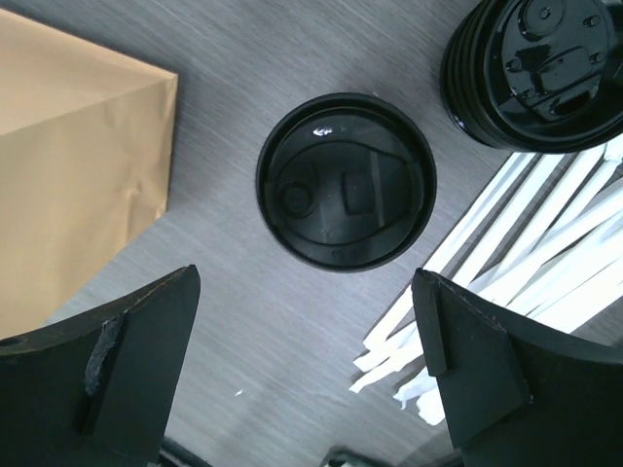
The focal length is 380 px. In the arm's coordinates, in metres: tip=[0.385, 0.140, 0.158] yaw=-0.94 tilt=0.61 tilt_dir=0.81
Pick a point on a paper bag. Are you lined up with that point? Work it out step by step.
Paper bag: pixel (88, 111)
Spot straight below the gripper: (316, 249)
Offset right in the picture ≈ -0.112 m
Offset up in the picture ≈ 0.065 m
Picture right, in the arm's axes = (cos(yaw), sin(yaw)) = (cos(-0.94), sin(-0.94)) = (0.590, -0.808)
Picture up, in the arm's axes = (-sin(yaw), cos(yaw)) = (0.808, 0.590)
Move = offset right × picture right + offset up × picture up = -0.112 × (0.590, -0.808) + 0.065 × (0.808, 0.590) = (-0.014, 0.129) m
New position = tip + move = (0.385, 0.140) + (-0.014, 0.129) = (0.371, 0.269) m
Distance to move = √((-0.014)² + 0.129²) = 0.130 m
Lined up (within 0.02 m)? 0.130 ≥ 0.02, so no
